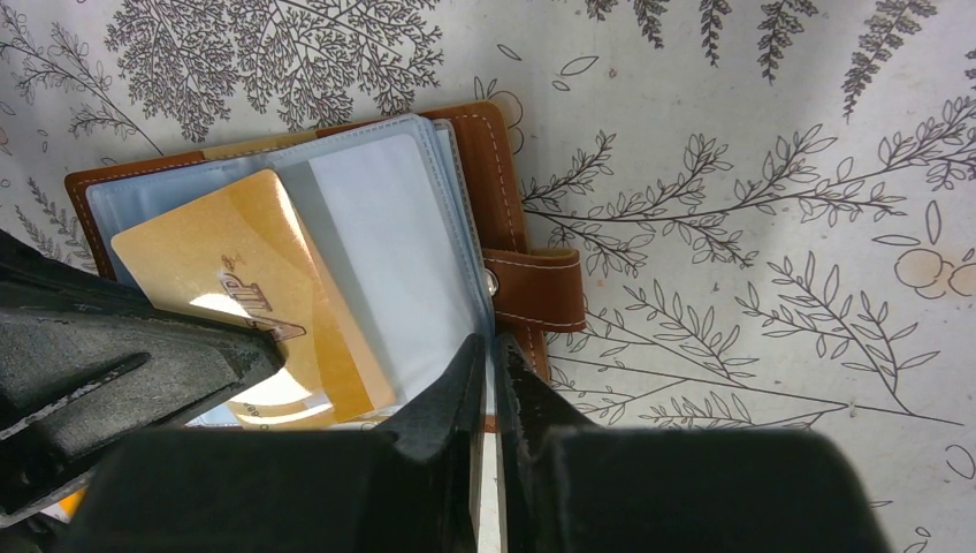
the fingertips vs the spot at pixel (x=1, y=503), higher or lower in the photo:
higher
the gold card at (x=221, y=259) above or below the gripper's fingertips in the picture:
above
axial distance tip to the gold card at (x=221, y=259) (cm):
2.0
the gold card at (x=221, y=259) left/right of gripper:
left
